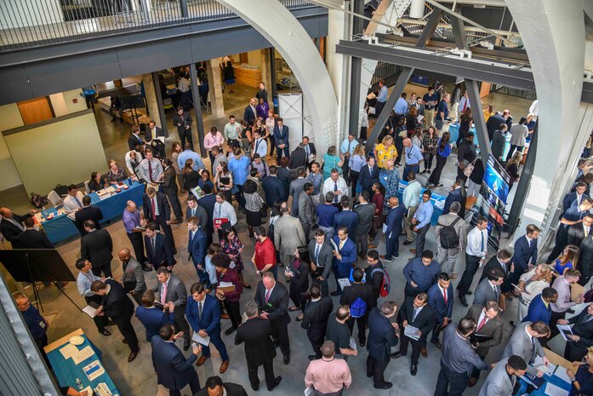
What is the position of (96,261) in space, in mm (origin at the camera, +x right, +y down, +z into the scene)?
(-3307, 1041, 6984)

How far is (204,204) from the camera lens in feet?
24.7

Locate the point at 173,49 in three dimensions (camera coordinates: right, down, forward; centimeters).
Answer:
(-297, -357, 1017)

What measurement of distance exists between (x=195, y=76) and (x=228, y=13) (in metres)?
1.83

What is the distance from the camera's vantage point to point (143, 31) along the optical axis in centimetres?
941

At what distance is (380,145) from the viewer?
9336 millimetres

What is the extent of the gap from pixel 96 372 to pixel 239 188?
4.58 m

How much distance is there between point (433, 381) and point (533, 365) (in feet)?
4.33

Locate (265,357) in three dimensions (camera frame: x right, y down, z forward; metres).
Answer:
(-0.38, 2.00, 5.30)

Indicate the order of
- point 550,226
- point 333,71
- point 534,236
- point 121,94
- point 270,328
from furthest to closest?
1. point 121,94
2. point 333,71
3. point 550,226
4. point 534,236
5. point 270,328

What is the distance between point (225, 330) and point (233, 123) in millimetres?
5907

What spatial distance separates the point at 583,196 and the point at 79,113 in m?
11.3

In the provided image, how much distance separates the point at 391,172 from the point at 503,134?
3.95 metres

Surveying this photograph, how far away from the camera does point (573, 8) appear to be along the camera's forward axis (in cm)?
561

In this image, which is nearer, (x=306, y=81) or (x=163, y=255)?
(x=163, y=255)

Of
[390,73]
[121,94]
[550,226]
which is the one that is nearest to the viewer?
[550,226]

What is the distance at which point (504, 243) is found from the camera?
8.49 m

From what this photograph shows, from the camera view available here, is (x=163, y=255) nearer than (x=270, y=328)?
No

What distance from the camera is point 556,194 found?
24.7ft

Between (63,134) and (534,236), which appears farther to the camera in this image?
(63,134)

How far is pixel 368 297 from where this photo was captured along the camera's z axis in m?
5.61

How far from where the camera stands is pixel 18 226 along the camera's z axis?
762 cm

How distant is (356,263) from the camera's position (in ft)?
25.8
